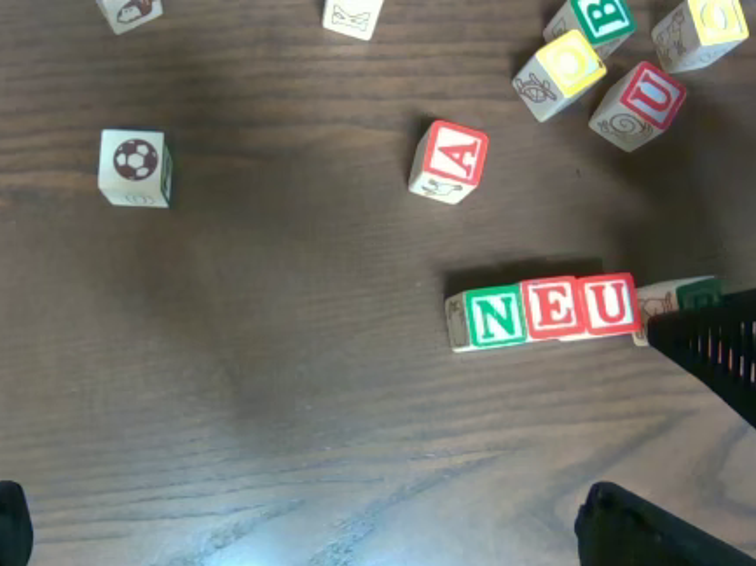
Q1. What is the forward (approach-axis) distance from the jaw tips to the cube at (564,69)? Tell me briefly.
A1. Around 25.4 cm forward.

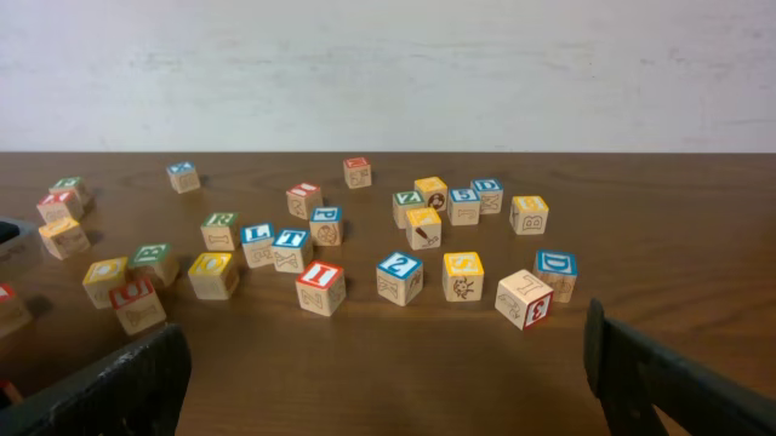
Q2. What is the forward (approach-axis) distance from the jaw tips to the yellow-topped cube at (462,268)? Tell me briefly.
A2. Around 20.5 cm forward.

